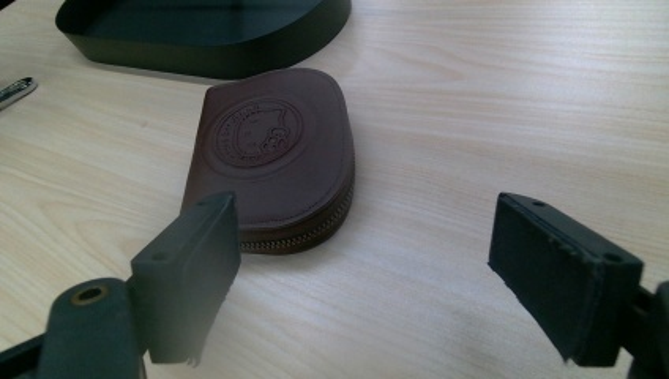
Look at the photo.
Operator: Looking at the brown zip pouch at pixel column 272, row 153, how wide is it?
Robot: Measured across, the brown zip pouch at pixel column 272, row 153 comes to 3.3 inches.
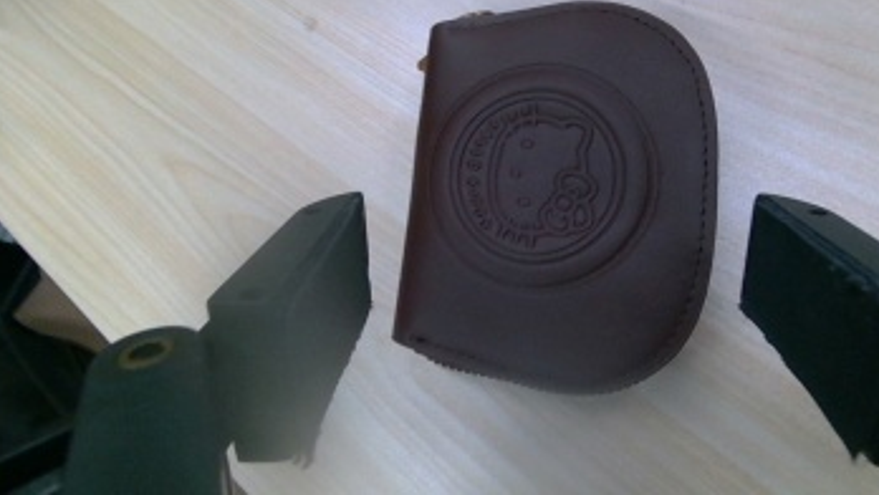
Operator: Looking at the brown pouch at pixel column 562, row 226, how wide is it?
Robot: Measured across, the brown pouch at pixel column 562, row 226 comes to 3.3 inches.
